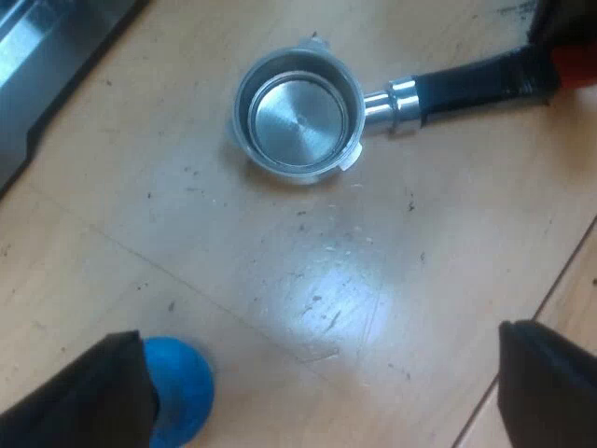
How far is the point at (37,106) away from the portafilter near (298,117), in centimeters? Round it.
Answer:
12 centimeters
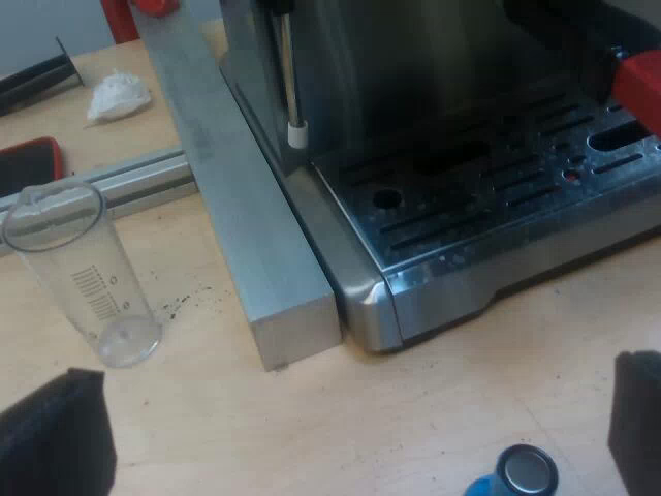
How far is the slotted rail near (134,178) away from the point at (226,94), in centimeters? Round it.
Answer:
10 centimeters
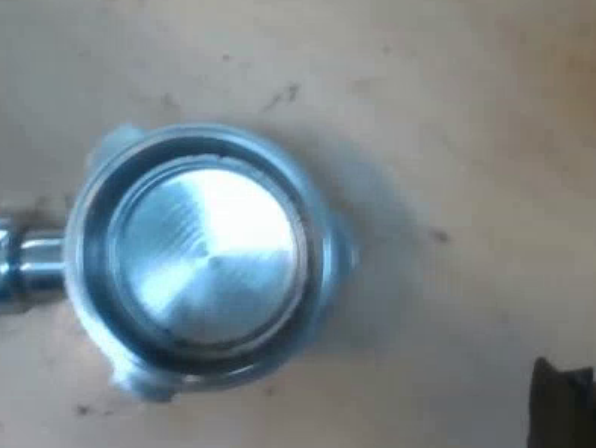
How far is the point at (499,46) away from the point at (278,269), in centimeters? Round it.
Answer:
8 centimeters
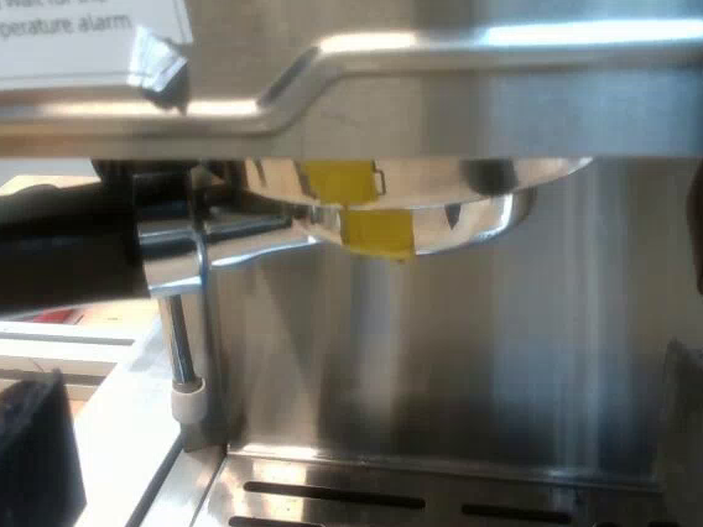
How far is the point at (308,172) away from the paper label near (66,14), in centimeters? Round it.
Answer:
4 centimeters
